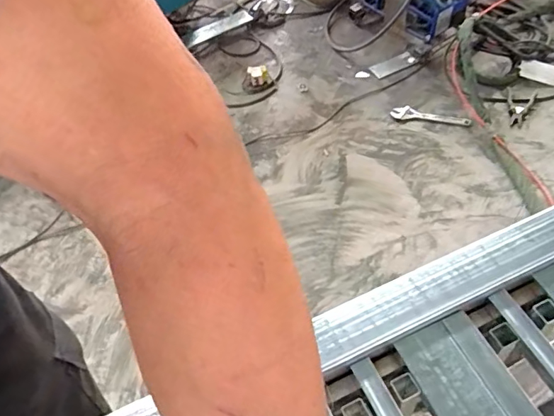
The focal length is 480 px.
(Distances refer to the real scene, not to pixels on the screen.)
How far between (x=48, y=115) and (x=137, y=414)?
333 mm

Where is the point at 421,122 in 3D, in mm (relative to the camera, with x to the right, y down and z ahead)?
(545, -321, 1793)

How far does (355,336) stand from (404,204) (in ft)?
3.91

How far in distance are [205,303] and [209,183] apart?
0.147 ft

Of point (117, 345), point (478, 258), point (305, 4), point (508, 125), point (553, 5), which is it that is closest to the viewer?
point (478, 258)

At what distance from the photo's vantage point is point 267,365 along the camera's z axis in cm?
19.3

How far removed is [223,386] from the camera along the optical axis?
7.42 inches

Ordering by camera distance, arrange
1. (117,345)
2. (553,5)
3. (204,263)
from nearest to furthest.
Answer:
(204,263) → (117,345) → (553,5)

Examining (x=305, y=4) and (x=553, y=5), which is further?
(x=305, y=4)

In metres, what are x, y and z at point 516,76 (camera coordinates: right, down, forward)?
(0.956, -0.525, 1.885)

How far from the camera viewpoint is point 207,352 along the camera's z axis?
183 millimetres

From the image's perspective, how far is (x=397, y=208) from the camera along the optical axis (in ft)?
5.11

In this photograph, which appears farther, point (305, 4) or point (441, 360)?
point (305, 4)

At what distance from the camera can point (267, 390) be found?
7.66 inches

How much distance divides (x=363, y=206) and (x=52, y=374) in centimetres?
114.6

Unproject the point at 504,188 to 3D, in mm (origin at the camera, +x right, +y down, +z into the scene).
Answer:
(757, -66, 1569)

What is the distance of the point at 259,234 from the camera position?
19.1 centimetres

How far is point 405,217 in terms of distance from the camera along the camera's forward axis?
153.7cm

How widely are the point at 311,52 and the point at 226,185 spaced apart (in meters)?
2.05

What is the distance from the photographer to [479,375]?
0.42 m

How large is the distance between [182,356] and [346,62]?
6.616 feet

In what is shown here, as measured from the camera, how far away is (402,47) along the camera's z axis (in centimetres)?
202.7

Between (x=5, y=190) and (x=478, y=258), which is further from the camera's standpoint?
(x=5, y=190)
